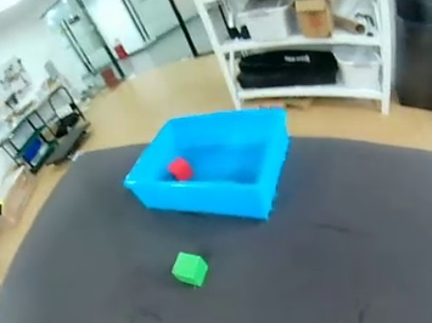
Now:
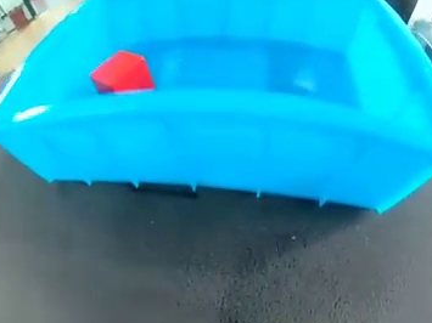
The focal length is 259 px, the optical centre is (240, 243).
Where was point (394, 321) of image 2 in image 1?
[266, 264]
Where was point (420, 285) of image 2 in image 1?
[285, 251]
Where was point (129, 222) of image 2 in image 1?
[177, 225]
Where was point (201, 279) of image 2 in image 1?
[196, 243]
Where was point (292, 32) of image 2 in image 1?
[256, 140]
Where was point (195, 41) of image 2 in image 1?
[215, 149]
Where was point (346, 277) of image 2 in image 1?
[247, 244]
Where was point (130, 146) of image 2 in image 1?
[177, 197]
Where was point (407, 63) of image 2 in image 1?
[271, 155]
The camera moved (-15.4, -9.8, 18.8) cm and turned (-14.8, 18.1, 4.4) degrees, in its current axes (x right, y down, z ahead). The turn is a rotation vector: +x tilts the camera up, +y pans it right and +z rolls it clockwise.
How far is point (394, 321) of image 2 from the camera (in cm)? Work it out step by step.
Same point in image 1: (266, 264)
Lens distortion: too large to triangulate
Depth ≈ 12.0 cm
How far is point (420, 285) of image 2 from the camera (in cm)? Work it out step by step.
Same point in image 1: (285, 251)
Lens distortion: too large to triangulate
Depth ≈ 12.4 cm
